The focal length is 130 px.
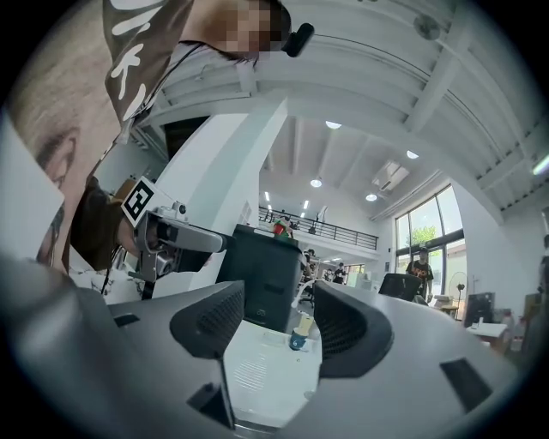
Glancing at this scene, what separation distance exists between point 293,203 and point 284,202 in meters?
0.556

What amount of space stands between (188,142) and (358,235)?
7527 mm

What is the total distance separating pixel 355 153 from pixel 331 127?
2.208 metres

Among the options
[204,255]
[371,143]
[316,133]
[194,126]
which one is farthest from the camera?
[316,133]

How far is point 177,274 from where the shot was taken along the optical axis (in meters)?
0.467

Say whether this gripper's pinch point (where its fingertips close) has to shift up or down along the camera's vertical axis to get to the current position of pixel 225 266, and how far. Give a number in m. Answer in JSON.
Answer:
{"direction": "down", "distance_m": 0.249}

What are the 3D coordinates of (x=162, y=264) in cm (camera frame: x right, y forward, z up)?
(-17.9, 16.0, -7.3)

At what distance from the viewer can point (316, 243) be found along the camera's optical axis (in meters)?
6.179

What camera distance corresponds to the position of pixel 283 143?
224.41 inches

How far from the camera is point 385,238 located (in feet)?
17.406

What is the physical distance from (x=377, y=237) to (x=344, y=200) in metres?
2.726

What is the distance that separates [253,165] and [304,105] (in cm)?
97.2

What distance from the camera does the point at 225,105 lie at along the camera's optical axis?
1206 millimetres

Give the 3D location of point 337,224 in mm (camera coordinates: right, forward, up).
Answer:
(3277, 6485, -315)

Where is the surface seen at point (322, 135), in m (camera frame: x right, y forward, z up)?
(1.909, 4.638, 3.436)

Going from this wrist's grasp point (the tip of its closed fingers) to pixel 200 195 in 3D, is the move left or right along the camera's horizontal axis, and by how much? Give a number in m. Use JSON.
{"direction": "left", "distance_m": 0.385}

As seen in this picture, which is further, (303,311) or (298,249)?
(303,311)

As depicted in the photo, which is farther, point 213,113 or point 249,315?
point 213,113

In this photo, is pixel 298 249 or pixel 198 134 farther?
pixel 198 134

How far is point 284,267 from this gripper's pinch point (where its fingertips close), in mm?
700

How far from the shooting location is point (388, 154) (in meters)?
3.807

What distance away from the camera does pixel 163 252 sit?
17.3cm

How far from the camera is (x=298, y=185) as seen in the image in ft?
23.854

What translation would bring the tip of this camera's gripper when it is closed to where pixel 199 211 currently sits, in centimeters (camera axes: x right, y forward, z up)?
(-36.7, 47.5, 8.7)

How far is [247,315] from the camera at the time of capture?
2.116ft

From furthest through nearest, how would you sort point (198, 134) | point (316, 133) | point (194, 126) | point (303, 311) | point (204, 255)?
point (316, 133)
point (303, 311)
point (194, 126)
point (198, 134)
point (204, 255)

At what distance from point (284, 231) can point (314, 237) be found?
5.813 m
